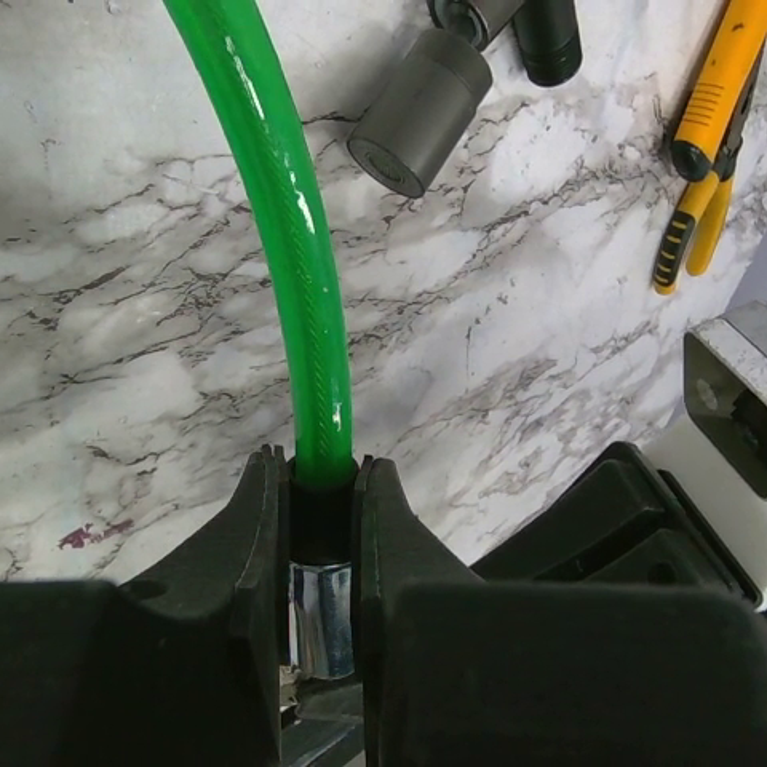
how wide the grey cylinder at x=413, y=127 is?
around 3 cm
Give me the longest visible dimension of the grey cylinder at x=413, y=127.
around 5 cm
